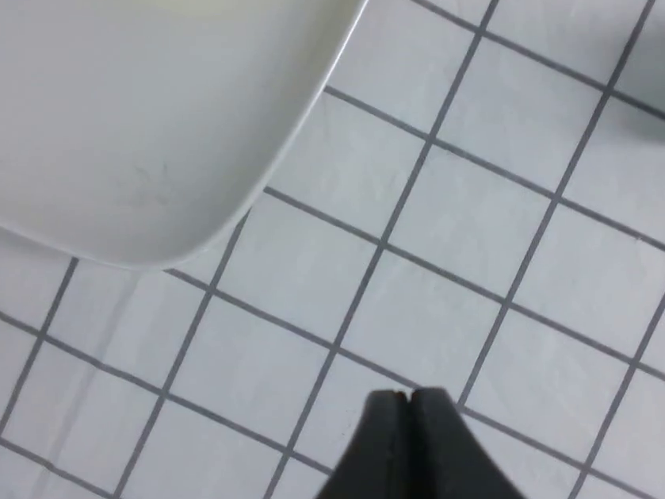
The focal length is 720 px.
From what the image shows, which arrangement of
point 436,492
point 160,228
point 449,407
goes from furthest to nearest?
point 160,228
point 449,407
point 436,492

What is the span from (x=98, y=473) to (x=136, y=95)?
132mm

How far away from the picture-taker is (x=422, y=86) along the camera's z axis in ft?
0.813

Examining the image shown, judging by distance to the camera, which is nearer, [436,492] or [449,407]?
[436,492]

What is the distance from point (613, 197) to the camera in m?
0.242

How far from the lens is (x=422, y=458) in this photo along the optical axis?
0.092m

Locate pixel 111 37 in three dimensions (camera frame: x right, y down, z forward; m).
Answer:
(-0.074, -0.071, 0.250)

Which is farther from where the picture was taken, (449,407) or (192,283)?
(192,283)

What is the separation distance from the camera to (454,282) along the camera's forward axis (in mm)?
247

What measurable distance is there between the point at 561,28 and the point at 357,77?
0.072 metres

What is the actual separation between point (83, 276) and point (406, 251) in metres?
0.114

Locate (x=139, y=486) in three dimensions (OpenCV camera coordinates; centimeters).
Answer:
(-6.8, 8.4, 25.8)

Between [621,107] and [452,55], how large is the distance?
6.0cm

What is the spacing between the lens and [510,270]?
0.245 metres

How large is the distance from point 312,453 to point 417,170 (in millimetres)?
106

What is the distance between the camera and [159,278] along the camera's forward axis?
25.7 cm

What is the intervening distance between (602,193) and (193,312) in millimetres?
148

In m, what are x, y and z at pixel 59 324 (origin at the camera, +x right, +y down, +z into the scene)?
(-0.096, 0.027, 0.260)

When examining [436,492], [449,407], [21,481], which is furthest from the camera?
[21,481]

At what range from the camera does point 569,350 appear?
0.800 feet

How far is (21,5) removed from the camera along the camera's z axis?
252 millimetres

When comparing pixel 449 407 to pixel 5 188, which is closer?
pixel 449 407

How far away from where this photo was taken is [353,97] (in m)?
0.250
